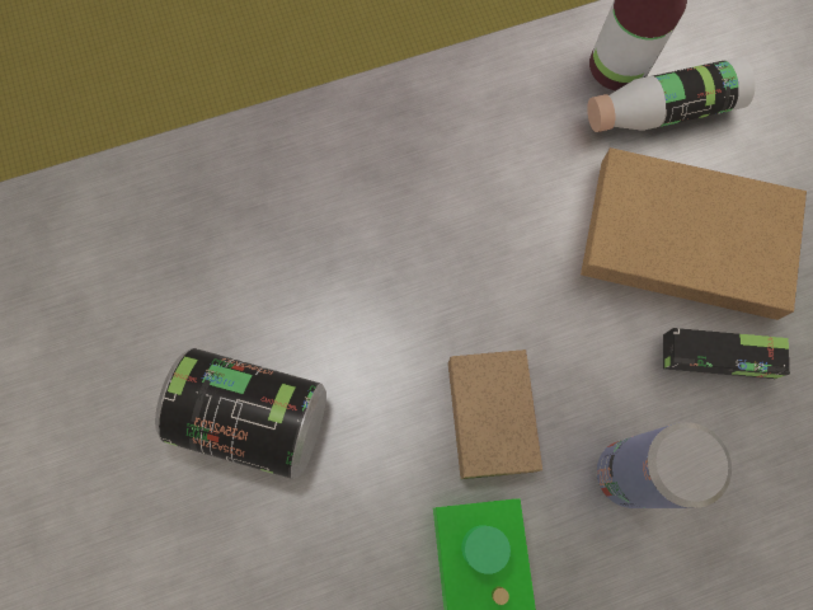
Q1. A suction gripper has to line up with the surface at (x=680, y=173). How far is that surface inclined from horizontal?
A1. 0 degrees

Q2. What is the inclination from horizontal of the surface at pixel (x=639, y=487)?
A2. 90 degrees

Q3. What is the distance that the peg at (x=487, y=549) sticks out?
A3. 1.1 in

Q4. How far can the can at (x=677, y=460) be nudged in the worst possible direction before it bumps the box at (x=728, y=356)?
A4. 2.6 in

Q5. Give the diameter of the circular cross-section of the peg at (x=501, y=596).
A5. 0.4 in

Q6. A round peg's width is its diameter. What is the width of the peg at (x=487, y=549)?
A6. 1.2 in

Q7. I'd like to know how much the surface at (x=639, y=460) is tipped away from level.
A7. 90 degrees

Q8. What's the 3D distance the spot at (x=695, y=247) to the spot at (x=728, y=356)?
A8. 3.7 in

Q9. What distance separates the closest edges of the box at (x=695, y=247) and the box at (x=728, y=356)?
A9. 0.9 in

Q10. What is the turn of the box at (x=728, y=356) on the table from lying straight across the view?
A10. 5 degrees

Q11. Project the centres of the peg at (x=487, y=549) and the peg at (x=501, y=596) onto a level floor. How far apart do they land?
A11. 1.3 in

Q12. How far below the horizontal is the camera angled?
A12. 75 degrees

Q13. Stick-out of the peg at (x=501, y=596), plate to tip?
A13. 0.4 in

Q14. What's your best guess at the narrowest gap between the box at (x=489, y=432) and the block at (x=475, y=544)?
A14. 0.7 in

